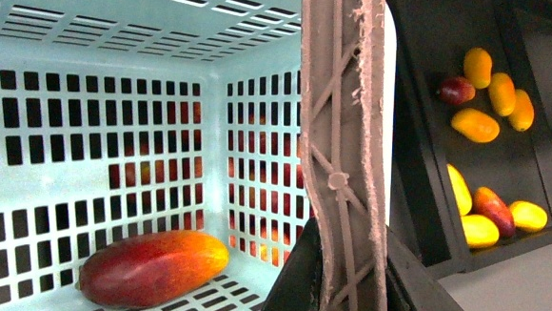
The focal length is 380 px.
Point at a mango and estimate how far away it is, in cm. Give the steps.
Pixel: (153, 268)
Opposite edges: (149, 233), (159, 304)
Size in pixels = √((159 − 149)² + (304 − 233)²) = 72 px
Physical size ≈ 5.8 cm
Depth = focal length × physical size ÷ size in pixels = 380 × 5.8 ÷ 72 = 30.6 cm
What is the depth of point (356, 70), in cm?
7.5
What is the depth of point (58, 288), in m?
0.30
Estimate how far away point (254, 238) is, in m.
0.35
